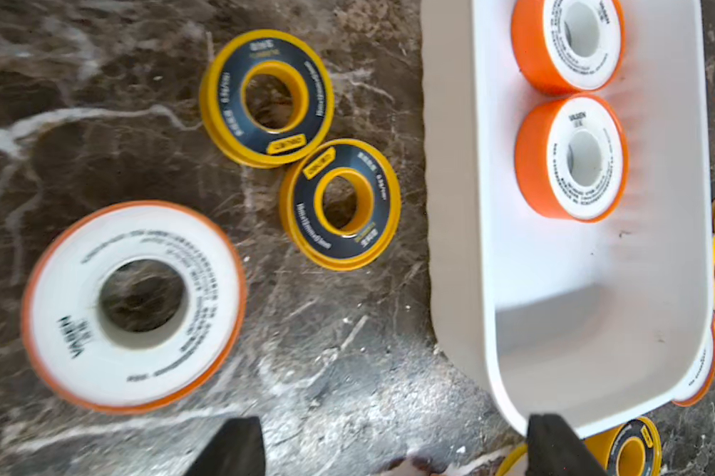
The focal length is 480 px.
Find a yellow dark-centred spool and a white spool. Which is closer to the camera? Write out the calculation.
Yellow dark-centred spool: at (261, 53), depth ≈ 20.5 cm
White spool: at (119, 370), depth ≈ 17.1 cm
Depths: 17.1 < 20.5
Closer: white spool
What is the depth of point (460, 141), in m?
0.213
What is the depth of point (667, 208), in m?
0.287
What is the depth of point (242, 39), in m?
0.199
